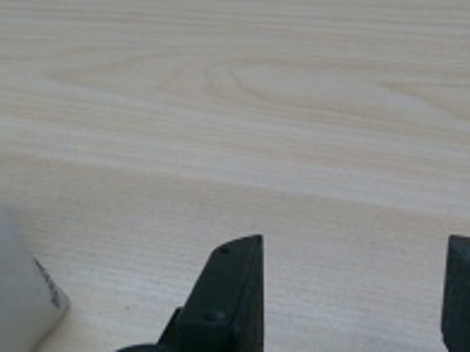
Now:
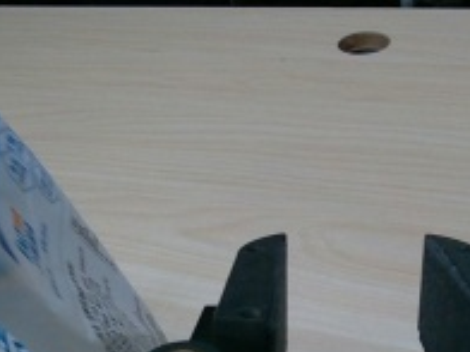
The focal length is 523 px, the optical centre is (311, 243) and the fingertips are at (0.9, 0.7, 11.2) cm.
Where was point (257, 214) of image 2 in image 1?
[153, 52]
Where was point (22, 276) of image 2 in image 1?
out of view
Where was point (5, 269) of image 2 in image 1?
out of view
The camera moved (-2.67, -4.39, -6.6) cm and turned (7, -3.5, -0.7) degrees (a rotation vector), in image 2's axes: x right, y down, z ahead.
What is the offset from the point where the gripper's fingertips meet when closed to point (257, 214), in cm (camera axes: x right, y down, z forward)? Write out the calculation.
In image 1: (153, 52)
Lens distortion: small
Without the rotation = (153, 52) rotated by (-7, 3.5, 0.7) degrees = (194, 122)
Shift in y = 122 − 214 = -92 px
Pixels from centre = 122 − 243 = -121 px
Depth = (focal length × move down − pixels from centre × move ahead) / shift = (523 × (-4.39) − (-121) × (-6.6)) / (-92) = (-2295.97 − 798.6) / (-92) = -3094.57 / (-92) = 33.6 cm
Right of the camera = (x − centre x) × depth / focal length = (257 − 311) × 33.6 / 523 = -3.5 cm
Down from the camera = (y − centre y) × depth / focal length = (214 − 243) × 33.6 / 523 = -1.9 cm
Offset = (right, down, depth) − fingertips = (-3.5, -1.9, 33.6) − (0.9, 0.7, 11.2) = (-4.4, -2.6, 22.4) cm
Between the fingers? no
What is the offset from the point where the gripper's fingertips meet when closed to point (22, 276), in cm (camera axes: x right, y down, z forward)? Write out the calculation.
In image 1: out of view, so can't triangulate
Depth by eye ≈ 12.7 cm
Right of the camera = (x − centre x) × depth / focal length = (22 − 311) × 12.7 / 523 = -7.0 cm
Down from the camera = (y − centre y) × depth / focal length = (276 − 243) × 12.7 / 523 = 0.8 cm
Offset = (right, down, depth) − fingertips = (-7.0, 0.8, 12.7) − (0.9, 0.7, 11.2) = (-7.9, 0.1, 1.5) cm
Between the fingers? no
